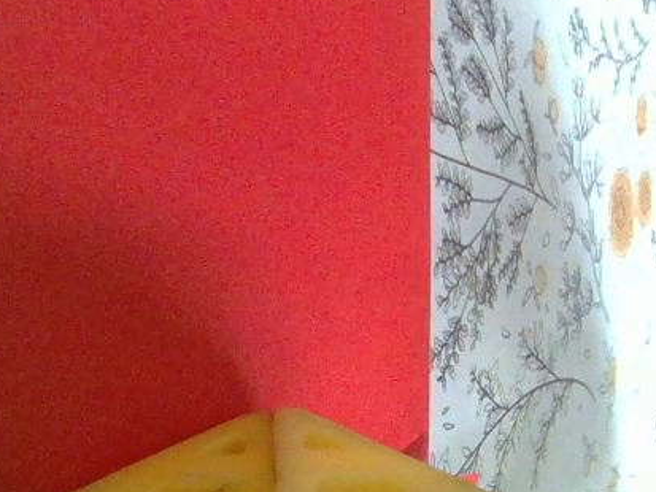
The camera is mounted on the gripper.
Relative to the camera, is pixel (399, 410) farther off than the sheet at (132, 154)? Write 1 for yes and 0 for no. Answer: 1
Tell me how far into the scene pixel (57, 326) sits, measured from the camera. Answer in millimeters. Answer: About 69 millimeters from the camera.
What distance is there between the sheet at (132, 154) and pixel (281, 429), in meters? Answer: They're about 0.041 meters apart.
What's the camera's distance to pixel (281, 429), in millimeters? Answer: It's about 84 millimeters away.
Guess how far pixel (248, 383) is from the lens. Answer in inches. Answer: About 3.7 inches from the camera.
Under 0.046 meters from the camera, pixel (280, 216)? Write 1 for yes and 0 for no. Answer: 0
